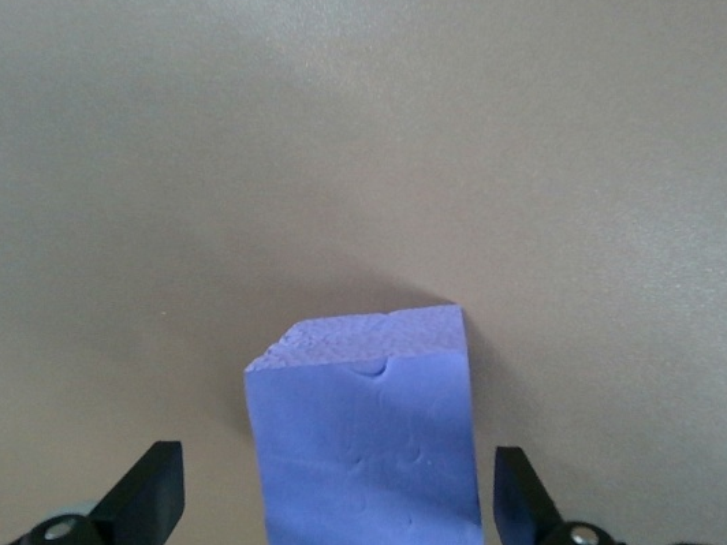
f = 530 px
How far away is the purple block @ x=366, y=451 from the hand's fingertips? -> 0.034m
